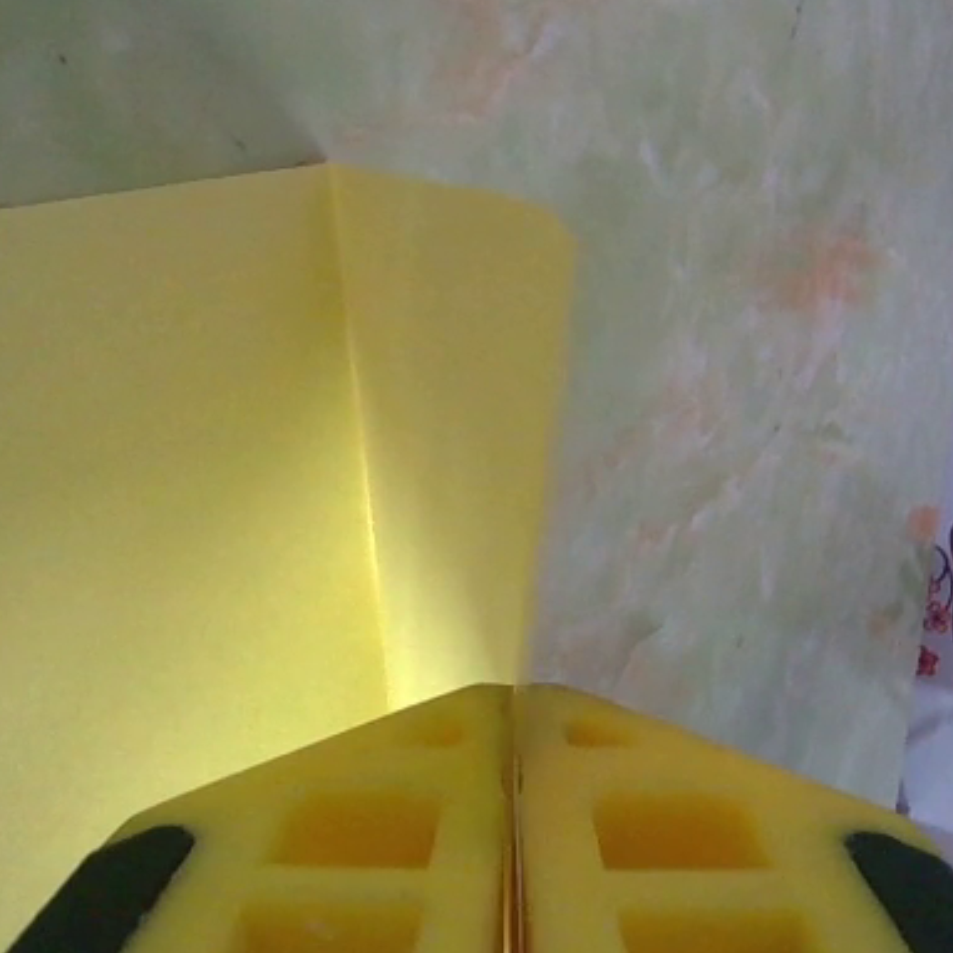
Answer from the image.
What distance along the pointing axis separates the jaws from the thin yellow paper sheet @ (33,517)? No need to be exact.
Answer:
About 20 mm.
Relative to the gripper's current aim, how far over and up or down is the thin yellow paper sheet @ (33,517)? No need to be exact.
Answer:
56 mm to the left; 2 mm up.
